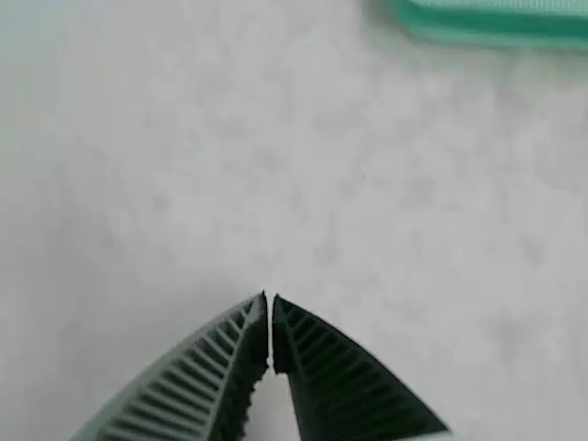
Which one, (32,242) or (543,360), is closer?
(543,360)

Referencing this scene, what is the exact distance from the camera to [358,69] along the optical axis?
7.48 inches

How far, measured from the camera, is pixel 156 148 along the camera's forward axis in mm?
201

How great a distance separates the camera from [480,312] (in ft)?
0.51

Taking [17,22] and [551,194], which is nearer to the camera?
[551,194]

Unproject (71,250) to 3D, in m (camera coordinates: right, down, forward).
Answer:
(-0.090, 0.012, 0.195)

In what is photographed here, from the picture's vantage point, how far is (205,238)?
0.18 meters

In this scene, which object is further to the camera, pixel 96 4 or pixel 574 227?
pixel 96 4

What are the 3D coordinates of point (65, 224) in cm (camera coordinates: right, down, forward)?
(-9.5, 0.2, 19.9)

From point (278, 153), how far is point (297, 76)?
0.114 feet

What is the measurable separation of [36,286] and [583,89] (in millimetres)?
219

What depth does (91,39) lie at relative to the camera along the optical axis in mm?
220

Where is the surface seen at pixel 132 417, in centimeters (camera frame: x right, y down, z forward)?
(-2.9, 3.6, 8.8)

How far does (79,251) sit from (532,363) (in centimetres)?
16.9

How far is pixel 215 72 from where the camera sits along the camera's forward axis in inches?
8.09

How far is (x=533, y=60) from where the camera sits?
0.17 meters

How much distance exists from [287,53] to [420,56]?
5.4cm

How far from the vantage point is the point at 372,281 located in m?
0.17

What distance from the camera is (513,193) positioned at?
0.534 feet

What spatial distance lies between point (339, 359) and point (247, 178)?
9.7cm
